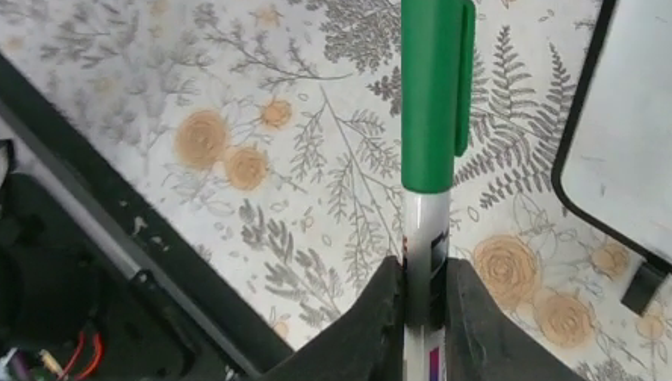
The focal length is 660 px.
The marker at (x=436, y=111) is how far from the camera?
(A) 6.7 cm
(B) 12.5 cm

(B) 12.5 cm

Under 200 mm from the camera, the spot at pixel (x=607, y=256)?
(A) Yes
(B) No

(B) No

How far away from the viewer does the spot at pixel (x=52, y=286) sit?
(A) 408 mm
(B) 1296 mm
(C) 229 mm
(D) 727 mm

(A) 408 mm

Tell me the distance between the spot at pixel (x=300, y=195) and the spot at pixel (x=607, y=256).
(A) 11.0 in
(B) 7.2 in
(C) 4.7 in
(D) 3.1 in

(B) 7.2 in

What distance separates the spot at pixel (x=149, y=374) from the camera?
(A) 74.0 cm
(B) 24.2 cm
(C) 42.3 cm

(C) 42.3 cm

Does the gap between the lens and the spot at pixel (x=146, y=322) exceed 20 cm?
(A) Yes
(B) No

(A) Yes

